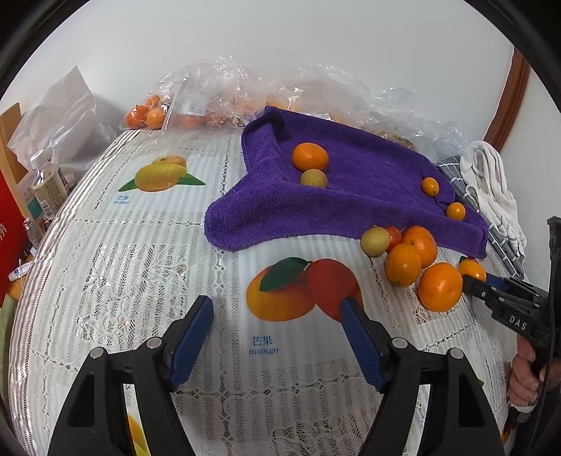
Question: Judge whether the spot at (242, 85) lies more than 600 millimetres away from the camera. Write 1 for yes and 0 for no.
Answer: 0

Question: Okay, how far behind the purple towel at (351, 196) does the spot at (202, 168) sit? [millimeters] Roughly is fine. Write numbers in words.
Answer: Forty-seven millimetres.

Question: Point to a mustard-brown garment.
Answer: Not in the image.

